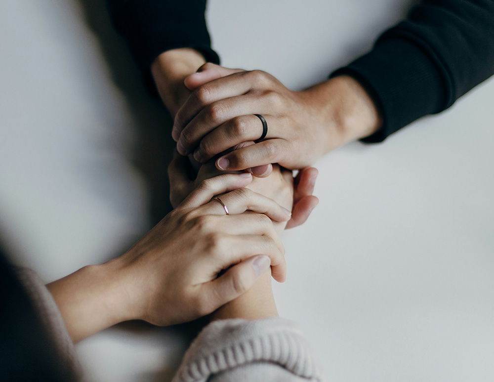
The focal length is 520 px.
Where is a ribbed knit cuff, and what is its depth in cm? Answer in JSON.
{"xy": [397, 83], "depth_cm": 43.6}
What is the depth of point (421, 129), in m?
0.45
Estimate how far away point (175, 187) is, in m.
0.38
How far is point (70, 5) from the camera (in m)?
0.48
